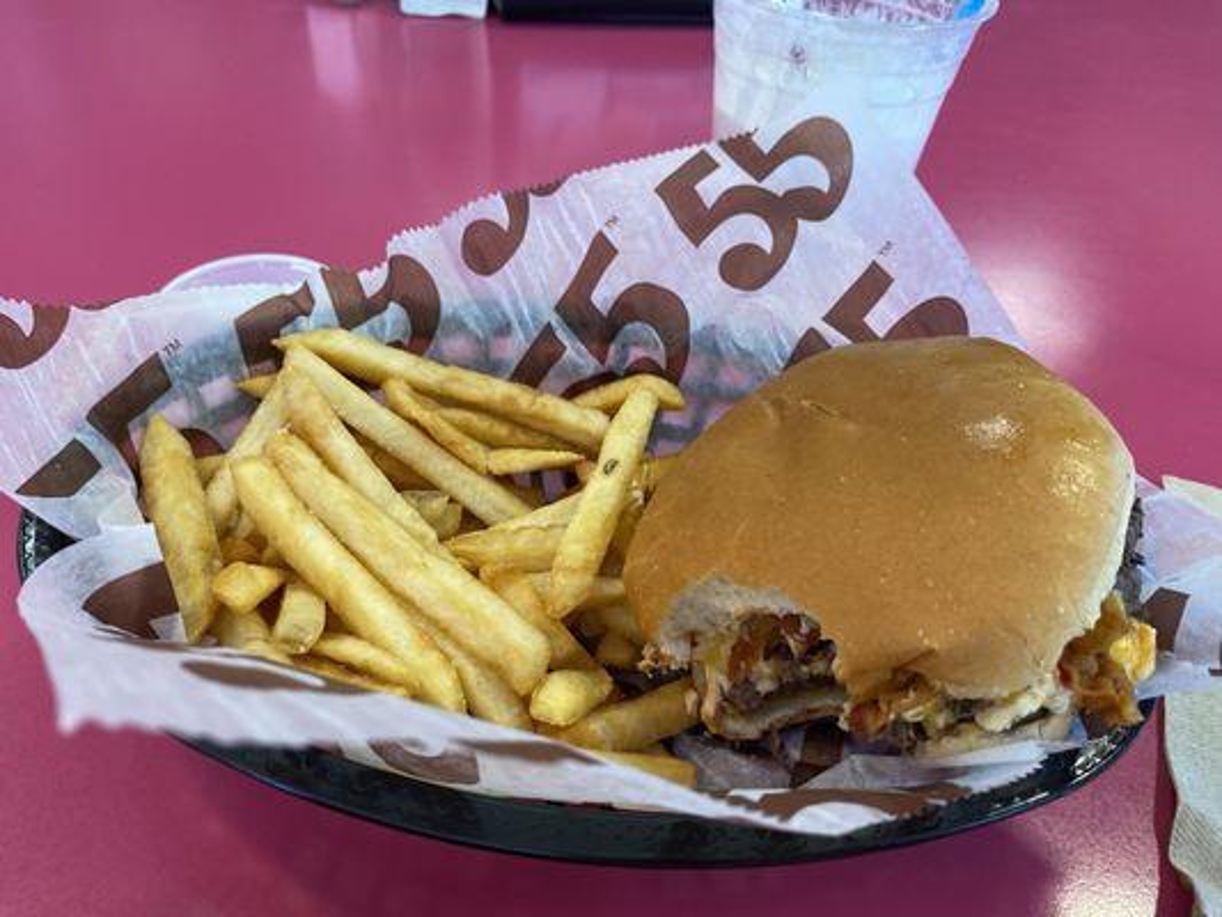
depth to the french fry at <455, 383> (cm) ... 41.2
the pile of french fries at <425, 537> distance from the french fry at <455, 383> (cm) ... 4.9
the hamburger span across (cm) ... 10.8
the hamburger depth value (cm) ... 34.2
length estimate for the french fry at <455, 383> (cm) ... 8.4
